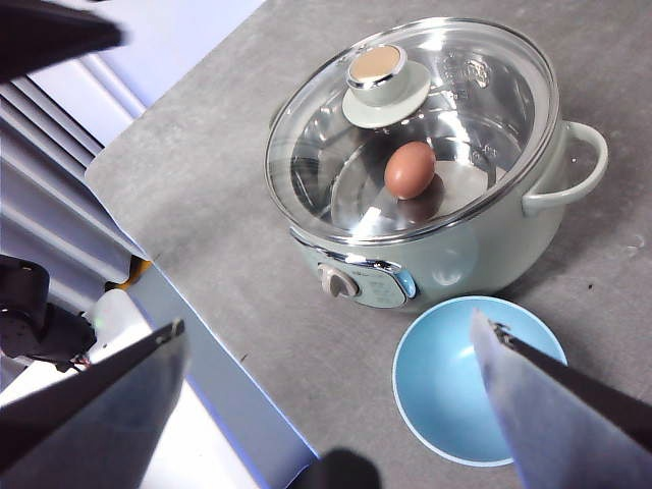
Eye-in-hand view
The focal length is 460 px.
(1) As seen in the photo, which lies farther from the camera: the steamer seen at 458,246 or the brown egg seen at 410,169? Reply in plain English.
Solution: The brown egg, it's more distant.
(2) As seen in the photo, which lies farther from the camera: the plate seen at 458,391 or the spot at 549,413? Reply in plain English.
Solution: The plate seen at 458,391, it's more distant.
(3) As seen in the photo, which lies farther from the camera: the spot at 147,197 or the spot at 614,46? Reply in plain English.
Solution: The spot at 147,197, it's more distant.
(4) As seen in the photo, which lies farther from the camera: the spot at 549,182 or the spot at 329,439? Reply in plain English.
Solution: The spot at 329,439, it's more distant.
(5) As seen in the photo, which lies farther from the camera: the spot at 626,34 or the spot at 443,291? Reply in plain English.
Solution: The spot at 626,34, it's more distant.
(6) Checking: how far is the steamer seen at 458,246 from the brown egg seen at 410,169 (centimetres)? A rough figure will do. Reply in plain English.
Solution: Roughly 11 cm.
